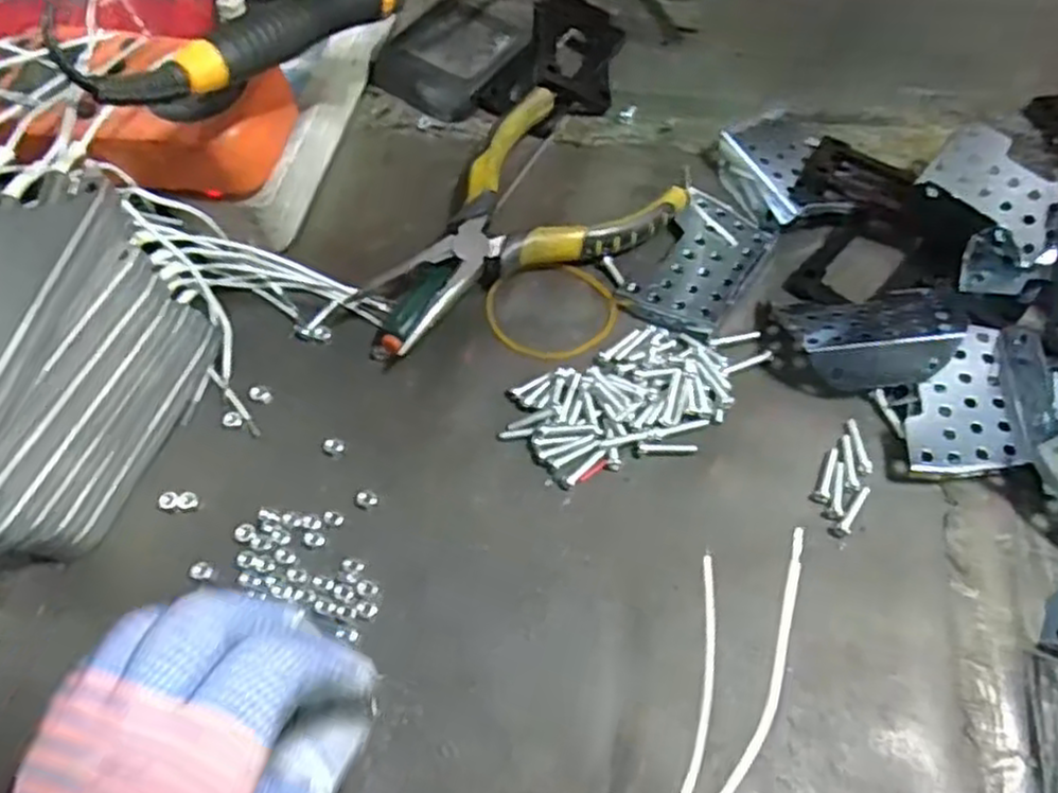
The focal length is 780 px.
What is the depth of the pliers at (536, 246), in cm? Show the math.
Opposite edges: (539, 86), (350, 302)
Actual span across the view ~ 13.0 cm
Apparent span = sqrt((539 - 350)**2 + (302 - 86)**2) = 287 px
Distance = focal length * actual span / apparent span = 780 * 13.0 / 287 = 35.3 cm
